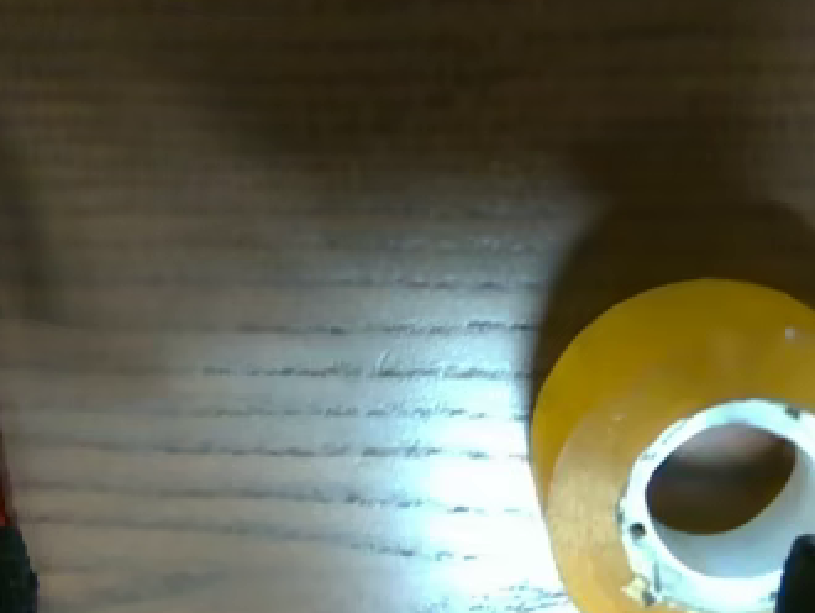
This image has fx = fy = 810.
Operator: How far left or right of the fingertips is the tape roll near (705, 354)? (in metres) Digits only. Positive means right.
Robot: 0.039
Operator: To have my jaws aim straight at the tape roll near (705, 354), which way in my camera view: up or down?
Robot: up
